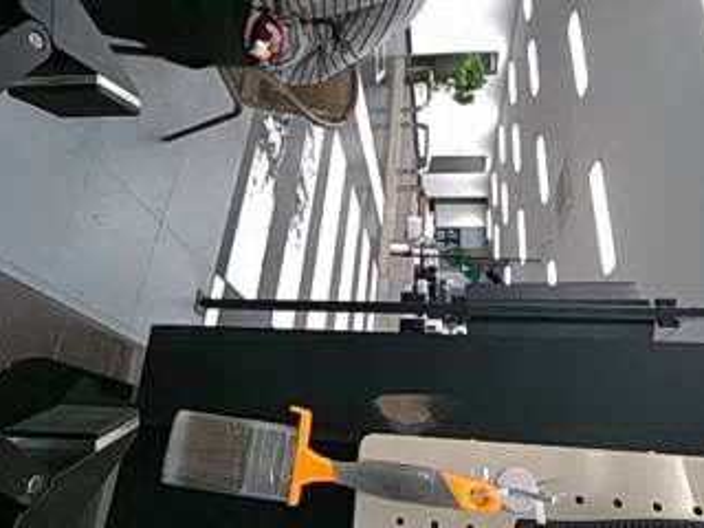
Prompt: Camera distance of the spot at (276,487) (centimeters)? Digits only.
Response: 37.9

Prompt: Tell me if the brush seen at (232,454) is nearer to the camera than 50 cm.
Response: yes

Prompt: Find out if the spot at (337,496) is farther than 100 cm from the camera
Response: no

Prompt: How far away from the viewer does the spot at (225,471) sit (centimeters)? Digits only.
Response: 37.6

